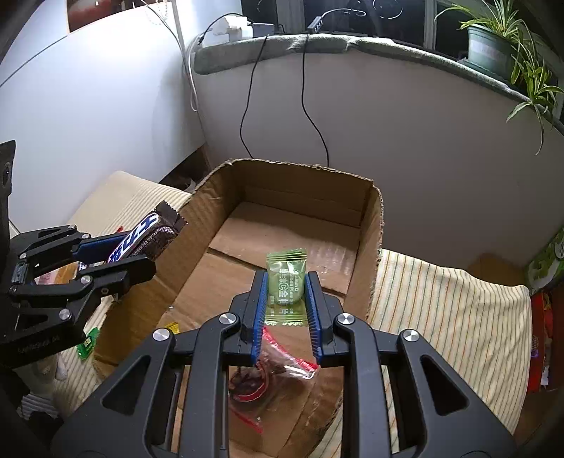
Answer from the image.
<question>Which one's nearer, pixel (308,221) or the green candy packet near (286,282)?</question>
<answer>The green candy packet near (286,282)</answer>
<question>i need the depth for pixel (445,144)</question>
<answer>Roughly 0.332 m</answer>
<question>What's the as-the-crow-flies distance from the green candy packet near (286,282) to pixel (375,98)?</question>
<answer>Roughly 0.401 m</answer>
